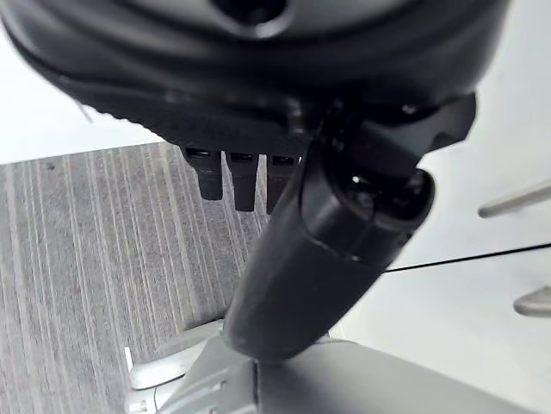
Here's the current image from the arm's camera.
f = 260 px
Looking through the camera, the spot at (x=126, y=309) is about 55 centimetres away.
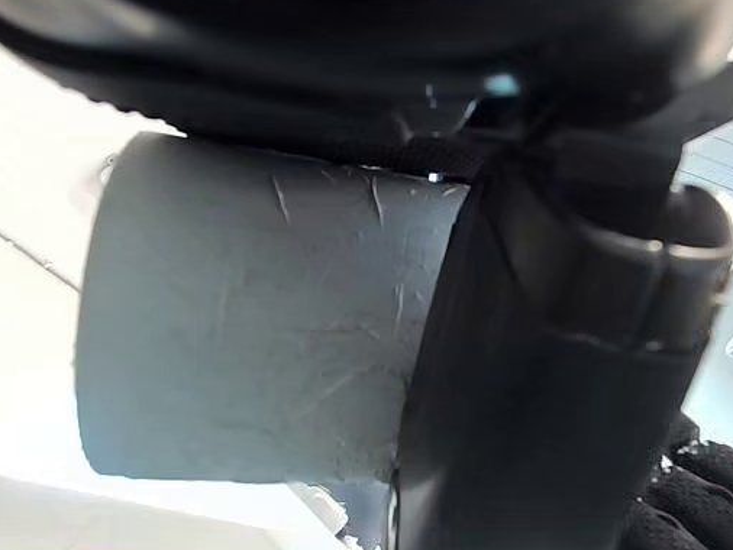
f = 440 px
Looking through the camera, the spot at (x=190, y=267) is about 7 centimetres away.
